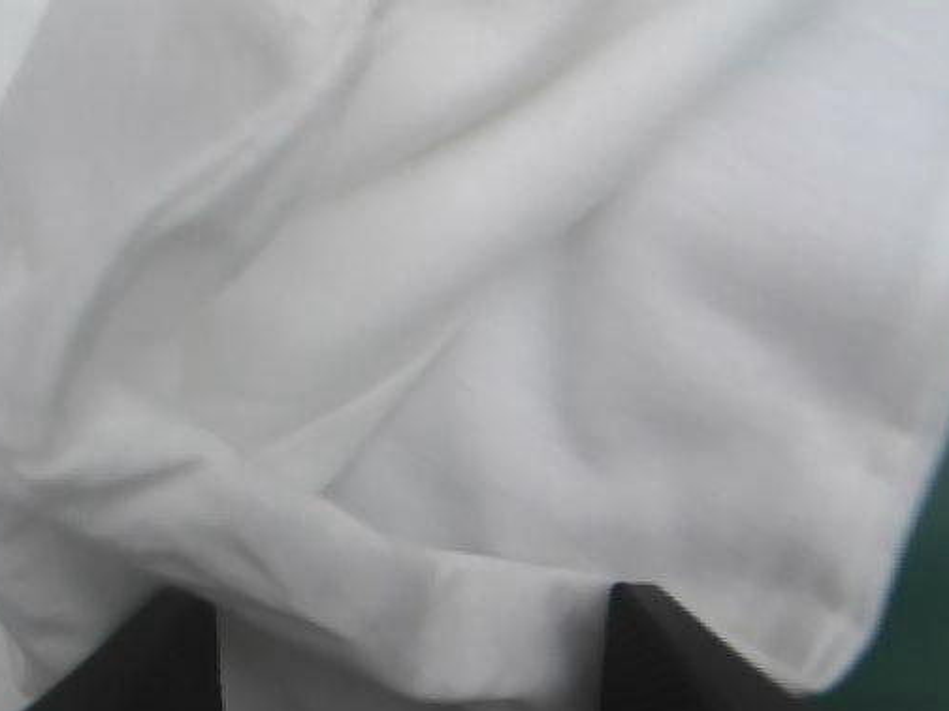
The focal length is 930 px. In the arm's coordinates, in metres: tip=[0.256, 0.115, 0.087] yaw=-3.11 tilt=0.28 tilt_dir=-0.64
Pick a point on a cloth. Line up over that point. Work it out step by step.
Cloth: pixel (398, 324)
Going straight down, the gripper lands at: (408, 642)
Offset right in the image ≈ -0.004 m
Offset up in the image ≈ 0.042 m
Image right, in the arm's axes = (cos(yaw), sin(yaw)) = (cos(-3.11), sin(-3.11)) = (-1.000, -0.032)
Image up, in the arm's axes = (-sin(yaw), cos(yaw)) = (0.032, -1.000)
Move = offset right * image right + offset up * image up = -0.004 * (-1.000, -0.032) + 0.042 * (0.032, -1.000) = (0.005, -0.042) m
Goal = tip + move = (0.256, 0.115) + (0.005, -0.042) = (0.261, 0.073) m
Distance to move = sqrt(0.005^2 + (-0.042)^2) = 0.042 m
Lined up before the move (within 0.02 m)? 0.042 >= 0.02, so no
